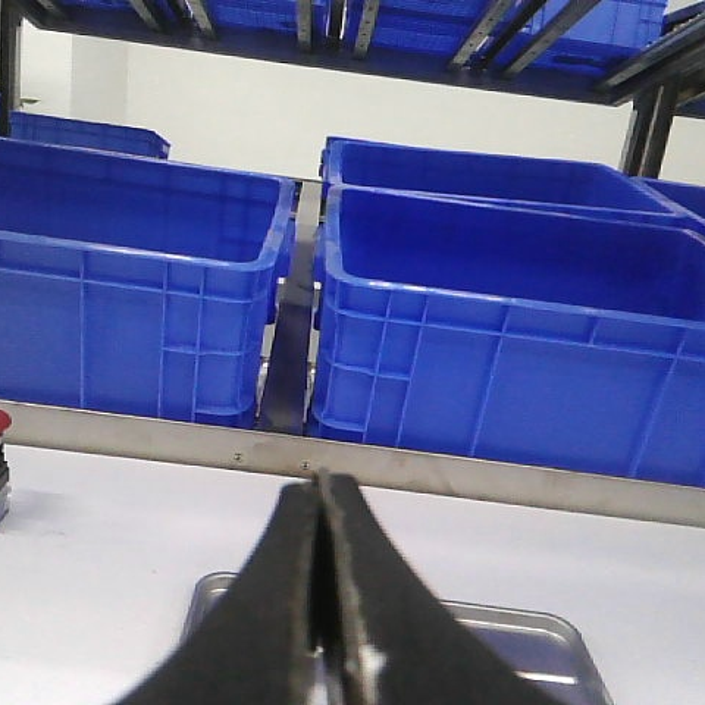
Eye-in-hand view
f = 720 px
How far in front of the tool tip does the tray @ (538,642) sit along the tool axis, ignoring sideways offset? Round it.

0.25 m

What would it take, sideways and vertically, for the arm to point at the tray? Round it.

0.13 m to the right, 0.25 m down

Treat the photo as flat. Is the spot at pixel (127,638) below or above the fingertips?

below

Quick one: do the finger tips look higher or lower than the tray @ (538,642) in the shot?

higher

